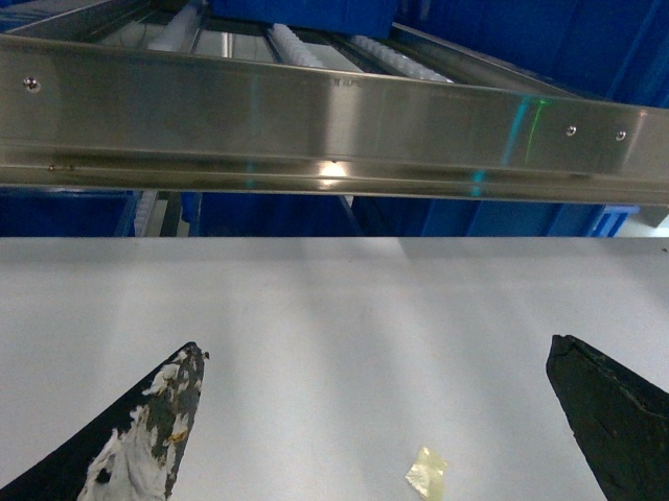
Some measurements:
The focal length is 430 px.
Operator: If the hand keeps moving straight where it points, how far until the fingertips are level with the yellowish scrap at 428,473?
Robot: approximately 9.5cm
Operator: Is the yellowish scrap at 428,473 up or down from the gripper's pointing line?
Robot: down
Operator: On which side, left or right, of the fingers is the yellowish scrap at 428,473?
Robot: right
